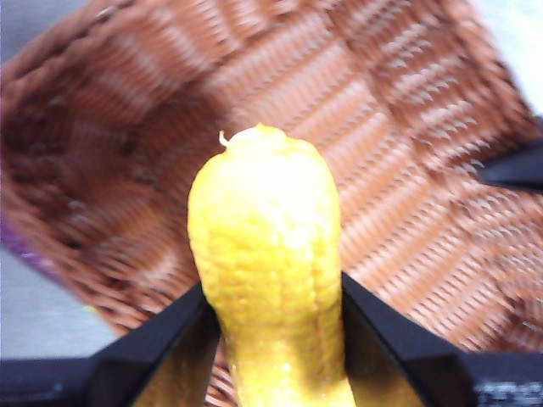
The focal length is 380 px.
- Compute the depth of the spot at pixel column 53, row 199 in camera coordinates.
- 7.3 in
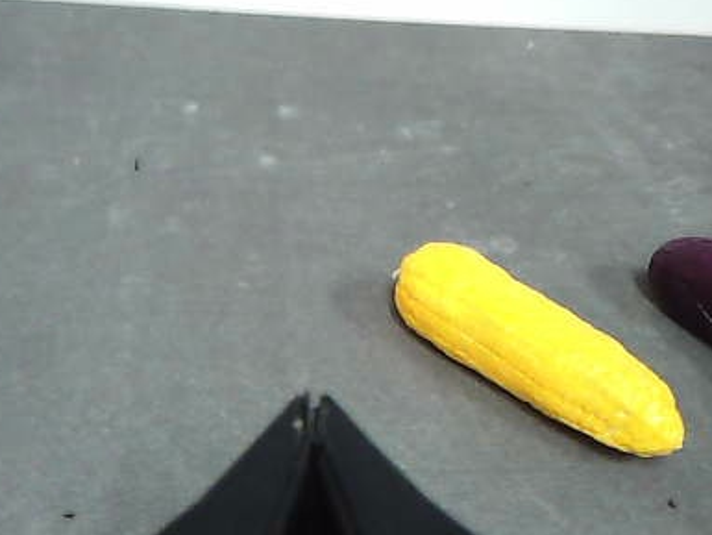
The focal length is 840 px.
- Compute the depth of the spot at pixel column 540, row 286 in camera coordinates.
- 17.0 in
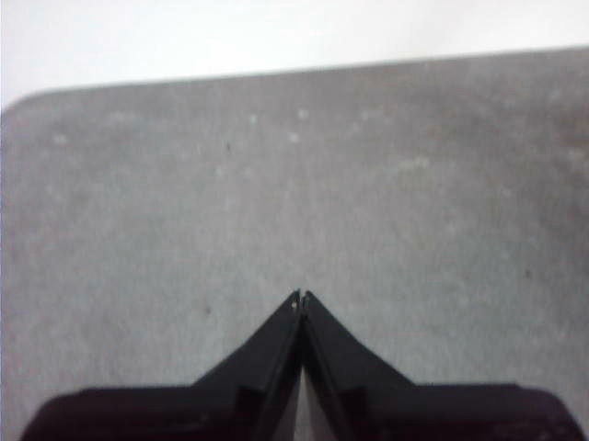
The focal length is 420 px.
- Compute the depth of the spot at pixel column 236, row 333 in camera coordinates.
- 10.2 in
